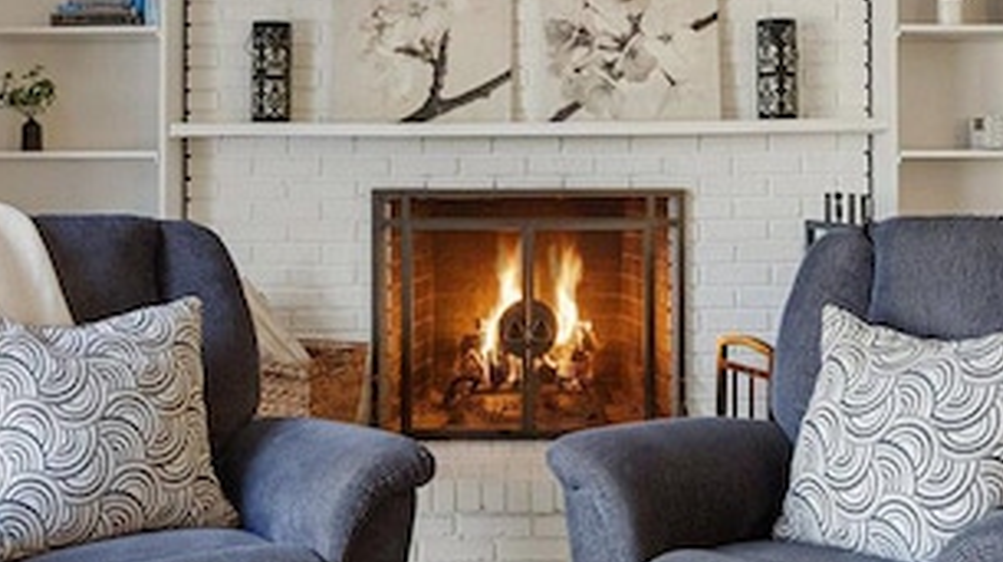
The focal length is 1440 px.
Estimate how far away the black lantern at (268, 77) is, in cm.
431.6
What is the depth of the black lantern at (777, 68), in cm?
436.3
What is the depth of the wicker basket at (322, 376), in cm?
415.2
